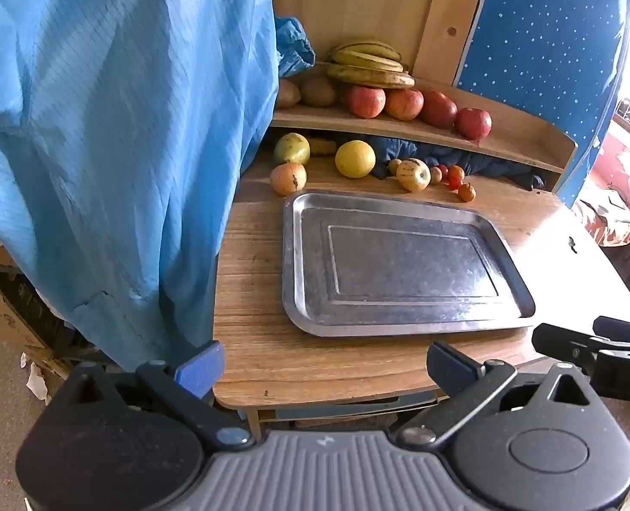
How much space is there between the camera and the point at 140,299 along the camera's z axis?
0.295 m

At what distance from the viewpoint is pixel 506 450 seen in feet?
0.152

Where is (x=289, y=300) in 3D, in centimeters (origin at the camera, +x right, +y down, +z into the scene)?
(-2.3, 4.0, 28.1)

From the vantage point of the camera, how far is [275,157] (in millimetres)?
429

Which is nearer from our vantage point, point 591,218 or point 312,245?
point 312,245

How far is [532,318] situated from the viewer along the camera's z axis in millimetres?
300

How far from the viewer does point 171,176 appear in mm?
243

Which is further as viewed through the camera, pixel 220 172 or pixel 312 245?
pixel 312 245

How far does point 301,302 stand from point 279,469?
246mm

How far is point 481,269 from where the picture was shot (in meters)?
0.365

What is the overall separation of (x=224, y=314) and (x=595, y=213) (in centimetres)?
190.3

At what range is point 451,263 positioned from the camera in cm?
36.7

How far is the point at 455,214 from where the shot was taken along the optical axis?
42.2cm

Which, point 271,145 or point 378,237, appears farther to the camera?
point 271,145

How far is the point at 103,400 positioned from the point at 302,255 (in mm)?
283

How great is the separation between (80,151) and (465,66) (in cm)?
61.6

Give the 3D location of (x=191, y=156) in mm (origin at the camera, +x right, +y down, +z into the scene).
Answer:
(-128, -103, 300)

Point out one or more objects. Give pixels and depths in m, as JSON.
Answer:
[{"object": "blue garment", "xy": [122, 142], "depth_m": 0.223}, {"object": "yellow lemon", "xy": [355, 159], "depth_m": 0.431}, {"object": "green pear", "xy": [292, 149], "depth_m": 0.417}, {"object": "empty metal tray", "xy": [297, 270], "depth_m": 0.316}]
